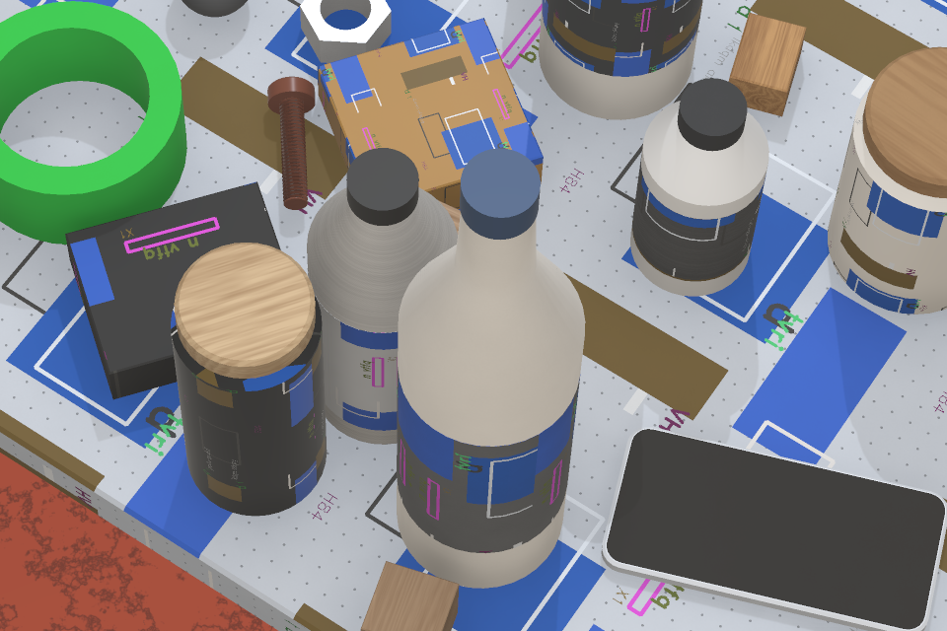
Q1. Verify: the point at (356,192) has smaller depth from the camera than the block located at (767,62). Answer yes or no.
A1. Yes

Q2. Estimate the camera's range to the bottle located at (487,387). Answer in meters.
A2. 1.3 m

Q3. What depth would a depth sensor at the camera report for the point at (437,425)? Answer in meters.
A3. 1.3 m

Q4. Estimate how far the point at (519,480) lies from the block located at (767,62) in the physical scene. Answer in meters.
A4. 0.3 m

